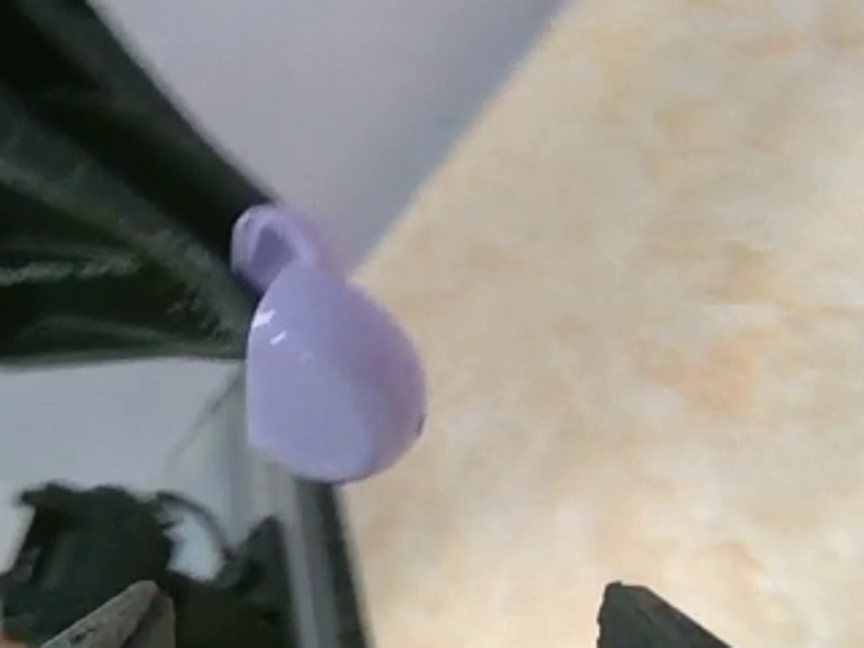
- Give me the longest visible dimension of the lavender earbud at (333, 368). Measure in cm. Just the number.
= 5.0
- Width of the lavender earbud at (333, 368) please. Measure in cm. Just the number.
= 2.8
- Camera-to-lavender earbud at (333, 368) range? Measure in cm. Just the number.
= 18.7
